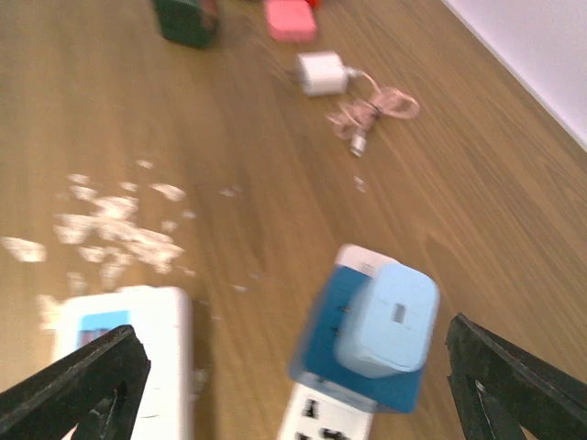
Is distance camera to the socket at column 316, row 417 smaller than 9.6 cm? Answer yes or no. no
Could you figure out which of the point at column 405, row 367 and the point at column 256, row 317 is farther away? The point at column 256, row 317 is deeper.
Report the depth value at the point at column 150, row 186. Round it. Roughly 32 cm from the viewpoint.
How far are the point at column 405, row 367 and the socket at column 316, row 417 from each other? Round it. Around 10 cm.
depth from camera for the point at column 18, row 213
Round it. 30 cm, roughly.
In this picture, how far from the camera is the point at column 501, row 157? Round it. Estimated at 37 cm.
